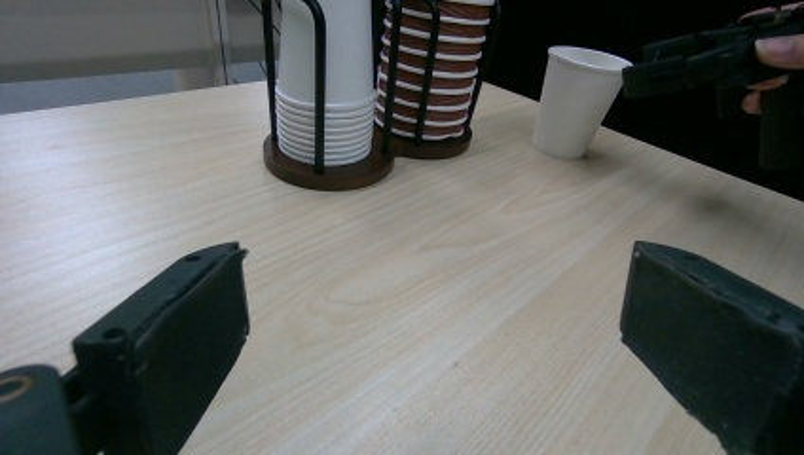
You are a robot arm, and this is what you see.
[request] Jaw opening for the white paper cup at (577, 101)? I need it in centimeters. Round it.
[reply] 6 centimeters
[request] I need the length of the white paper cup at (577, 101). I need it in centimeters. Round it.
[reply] 11 centimeters
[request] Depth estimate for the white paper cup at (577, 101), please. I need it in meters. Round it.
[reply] 0.37 meters
